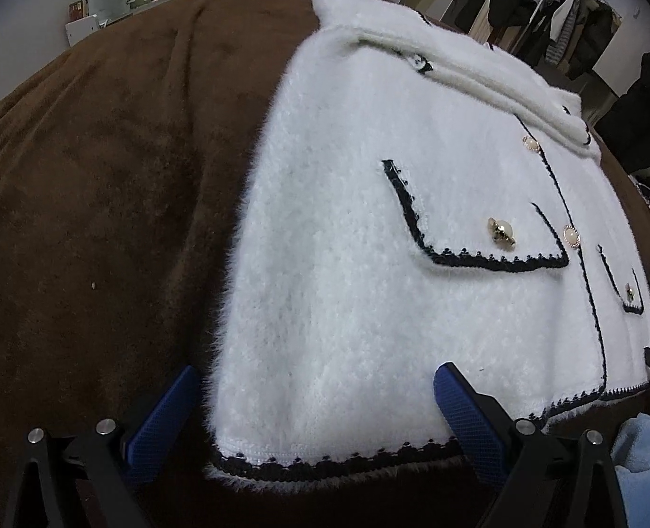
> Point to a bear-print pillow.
not in this picture
> Please report the distance between the lens and the brown bed at [75, 208]. Report lengths in inches. Round it. Just the number.
4
> Checking: how far is the spot at pixel [316, 524] from my camera right now (inches)? Round it. Just the number.
3
> Okay, the spot at pixel [160, 281] versus the spot at pixel [169, 396]: which one's closer to the camera?
spot at pixel [169, 396]
